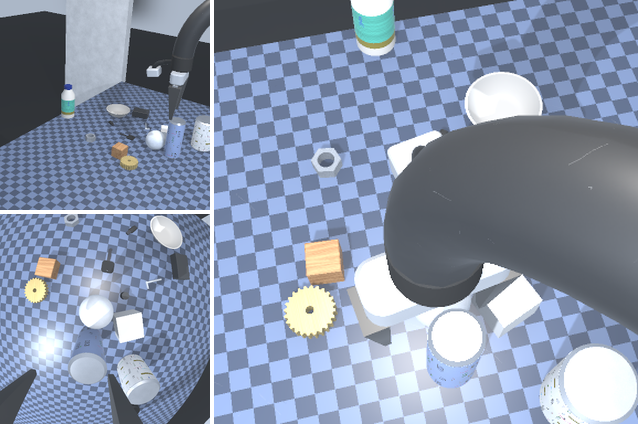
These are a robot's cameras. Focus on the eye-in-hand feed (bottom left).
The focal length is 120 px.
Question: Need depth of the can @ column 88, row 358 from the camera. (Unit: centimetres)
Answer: Maybe 14.1 centimetres.

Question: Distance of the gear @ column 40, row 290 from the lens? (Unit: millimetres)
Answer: About 227 millimetres from the camera.

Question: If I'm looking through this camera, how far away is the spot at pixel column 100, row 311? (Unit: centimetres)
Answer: That's 20.0 centimetres.

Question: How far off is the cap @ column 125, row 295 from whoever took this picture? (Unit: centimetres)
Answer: Somewhere near 24.7 centimetres.

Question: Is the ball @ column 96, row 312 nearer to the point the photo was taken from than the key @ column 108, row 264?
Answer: yes

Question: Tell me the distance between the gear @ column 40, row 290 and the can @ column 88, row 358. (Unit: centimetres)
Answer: 18.3 centimetres or so.

